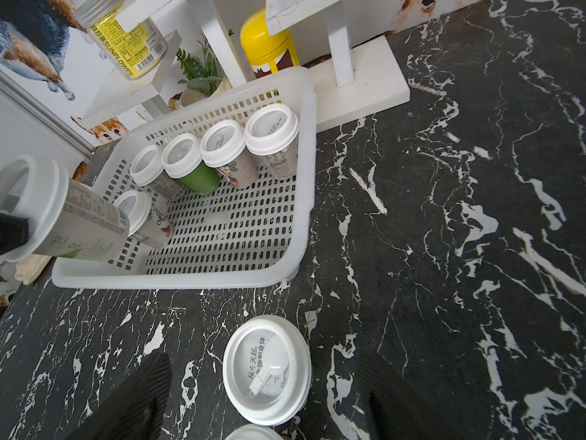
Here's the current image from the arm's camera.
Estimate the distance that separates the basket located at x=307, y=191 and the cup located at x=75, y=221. Looks like 19.2 cm.
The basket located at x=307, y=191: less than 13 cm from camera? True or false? false
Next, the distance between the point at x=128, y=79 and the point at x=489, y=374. Looks like 53.7 cm.
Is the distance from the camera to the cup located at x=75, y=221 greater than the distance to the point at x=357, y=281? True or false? false
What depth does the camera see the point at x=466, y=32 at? It's roughly 39.8 cm from the lens.
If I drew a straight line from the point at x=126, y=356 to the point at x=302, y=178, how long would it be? I get 33.2 cm.
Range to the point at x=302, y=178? Close to 22.2 cm.
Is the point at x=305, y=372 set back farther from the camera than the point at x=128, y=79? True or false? false
